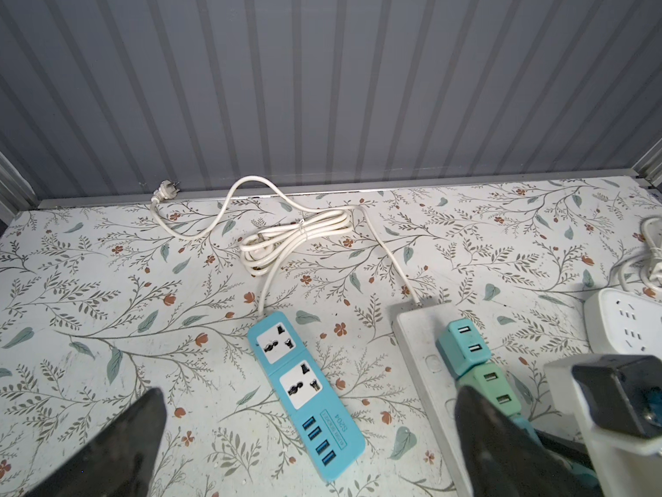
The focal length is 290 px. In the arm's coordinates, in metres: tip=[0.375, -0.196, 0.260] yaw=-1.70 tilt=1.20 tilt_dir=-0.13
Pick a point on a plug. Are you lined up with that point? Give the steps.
Plug: pixel (460, 344)
Going straight down, the gripper lands at: (304, 481)
Offset right in the picture ≈ 0.152 m
Offset up in the picture ≈ 0.091 m
Picture right, in the arm's axes = (cos(yaw), sin(yaw)) = (cos(-1.70), sin(-1.70)) = (-0.129, -0.992)
Picture up, in the arm's axes = (-sin(yaw), cos(yaw)) = (0.992, -0.129)
Move = offset right × picture right + offset up × picture up = 0.152 × (-0.129, -0.992) + 0.091 × (0.992, -0.129) = (0.071, -0.163) m
Goal = tip + move = (0.375, -0.196) + (0.071, -0.163) = (0.446, -0.359) m
Length of the move = √(0.071² + (-0.163)²) = 0.178 m
Lined up (within 0.02 m)? 0.178 ≥ 0.02, so no
